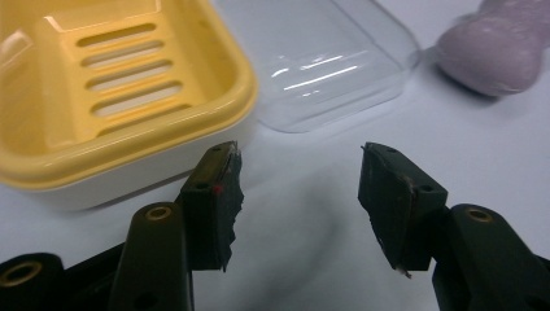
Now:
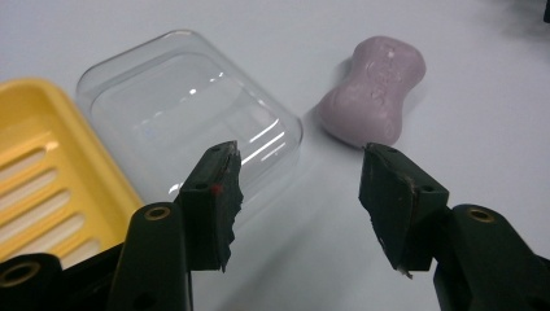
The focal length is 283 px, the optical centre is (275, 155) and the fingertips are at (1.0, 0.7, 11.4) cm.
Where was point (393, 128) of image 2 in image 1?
[535, 67]
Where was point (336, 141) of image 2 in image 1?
[451, 83]
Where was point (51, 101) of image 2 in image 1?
out of view
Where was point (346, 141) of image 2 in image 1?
[465, 84]
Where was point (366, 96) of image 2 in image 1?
[505, 29]
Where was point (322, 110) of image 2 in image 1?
[445, 38]
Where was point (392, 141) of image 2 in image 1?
[530, 83]
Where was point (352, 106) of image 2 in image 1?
[485, 36]
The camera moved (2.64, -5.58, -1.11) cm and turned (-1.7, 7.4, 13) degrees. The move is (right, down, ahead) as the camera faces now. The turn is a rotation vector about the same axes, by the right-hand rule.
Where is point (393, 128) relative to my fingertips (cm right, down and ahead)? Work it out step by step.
Match in image 1: (535, 67)
Lens distortion: small
Corrected for the turn = (535, 67) rotated by (1.7, -7.4, -13) degrees = (453, 19)
Disparity in y = 19 - 128 = -109 px
Pixels from centre = 19 - 155 = -136 px
Depth = (focal length * move down - pixels from centre * move ahead) / disparity = (283 * (-5.58) - (-136) * (-1.11)) / (-109) = (-1579.14 - 150.96) / (-109) = -1730.1 / (-109) = 15.9 cm
Right of the camera = (x - centre x) * depth / focal length = (393 - 275) * 15.9 / 283 = 6.6 cm
Down from the camera = (y - centre y) * depth / focal length = (128 - 155) * 15.9 / 283 = -1.5 cm
From the fingertips = (right, down, depth) - fingertips = (6.6, -1.5, 15.9) - (1.0, 0.7, 11.4) = (5.6, -2.2, 4.5) cm
Between the fingers? no
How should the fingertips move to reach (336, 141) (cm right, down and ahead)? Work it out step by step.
Match in image 1: (451, 83)
Lens distortion: small
Corrected for the turn = (451, 83) rotated by (1.7, -7.4, -13) degrees = (386, 47)
Disparity in y = 47 - 141 = -94 px
Pixels from centre = 47 - 155 = -108 px
Depth = (focal length * move down - pixels from centre * move ahead) / disparity = (283 * (-5.58) - (-108) * (-1.11)) / (-94) = (-1579.14 - 119.88) / (-94) = -1699.02 / (-94) = 18.1 cm
Right of the camera = (x - centre x) * depth / focal length = (336 - 275) * 18.1 / 283 = 3.9 cm
Down from the camera = (y - centre y) * depth / focal length = (141 - 155) * 18.1 / 283 = -0.9 cm
From the fingertips = (right, down, depth) - fingertips = (3.9, -0.9, 18.1) - (1.0, 0.7, 11.4) = (2.9, -1.6, 6.7) cm
Between the fingers? no
